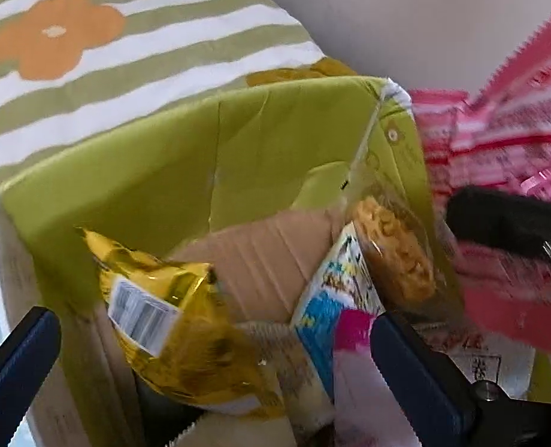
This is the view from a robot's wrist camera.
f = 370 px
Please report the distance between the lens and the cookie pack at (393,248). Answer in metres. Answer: 0.216 m
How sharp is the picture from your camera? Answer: It is somewhat soft and grainy, with fine details and printed text hard to make out.
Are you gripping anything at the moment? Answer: No, nothing appears to be gripped.
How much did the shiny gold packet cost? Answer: I can't tell from the photo.
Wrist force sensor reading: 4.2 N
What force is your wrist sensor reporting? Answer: 4.2 N
